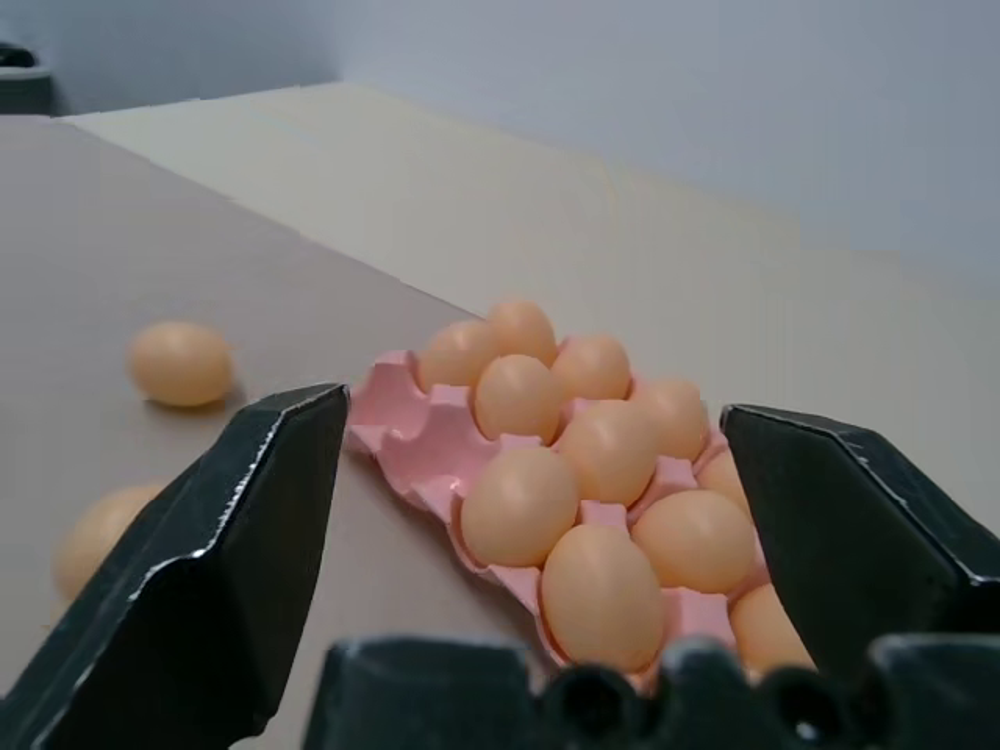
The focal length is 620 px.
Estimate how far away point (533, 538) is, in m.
0.213
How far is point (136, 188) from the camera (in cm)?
50.6
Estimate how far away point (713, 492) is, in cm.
22.7
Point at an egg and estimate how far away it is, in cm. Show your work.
Pixel: (602, 600)
Endpoints: (541, 599), (661, 599)
Apparent size = 661 - 541 = 120 px
Actual size ≈ 3.9 cm
Distance from the camera = focal length · actual size / apparent size = 620 · 3.9 / 120 = 20.1 cm
